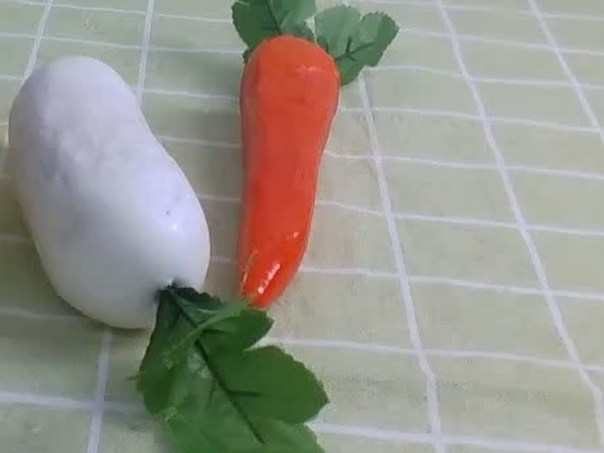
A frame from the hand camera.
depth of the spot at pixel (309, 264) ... 40.9 cm
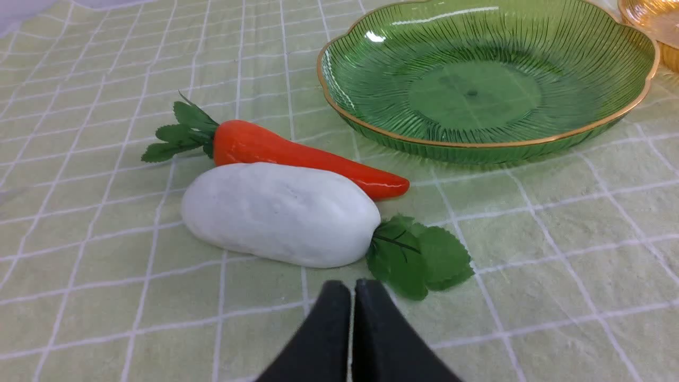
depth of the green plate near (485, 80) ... 41.3 cm
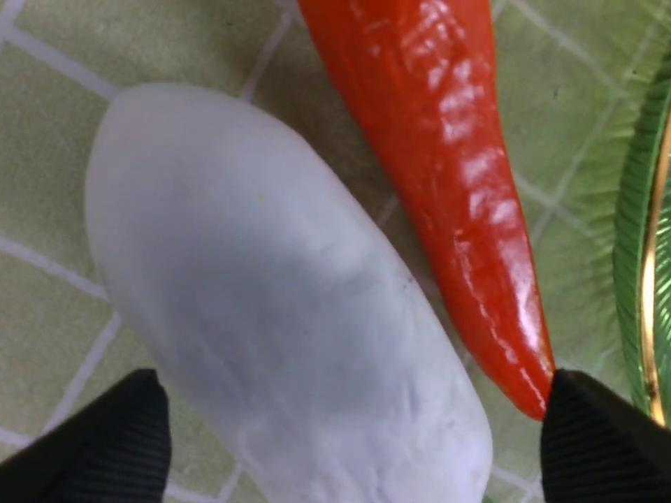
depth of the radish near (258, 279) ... 11.4 cm
